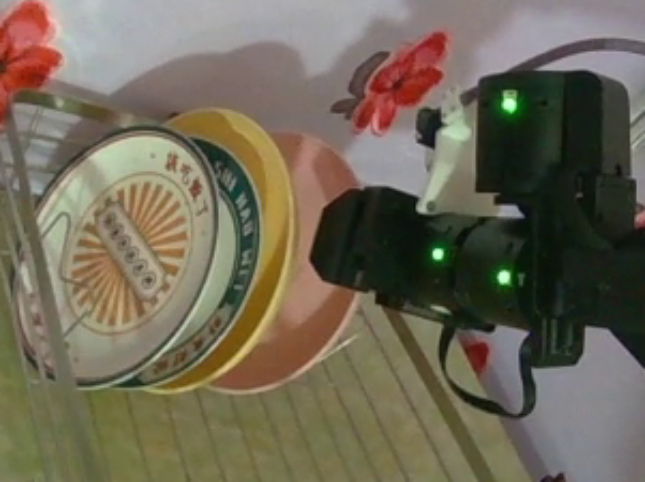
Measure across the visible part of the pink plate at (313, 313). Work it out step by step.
Physical size ≈ 17.2 cm
Edges: (273, 386), (332, 151)
Size in the image = √((332 − 273)² + (386 − 151)²) = 242 px
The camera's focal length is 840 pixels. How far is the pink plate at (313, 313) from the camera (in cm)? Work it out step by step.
Depth = focal length × physical size / size in the image = 840 × 17.2 / 242 = 59.7 cm
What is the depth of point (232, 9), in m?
0.63
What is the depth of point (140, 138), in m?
0.58
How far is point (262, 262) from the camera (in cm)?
52.6
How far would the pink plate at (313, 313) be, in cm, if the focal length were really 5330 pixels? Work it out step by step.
Depth = focal length × physical size / size in the image = 5330 × 17.2 / 242 = 378.8 cm
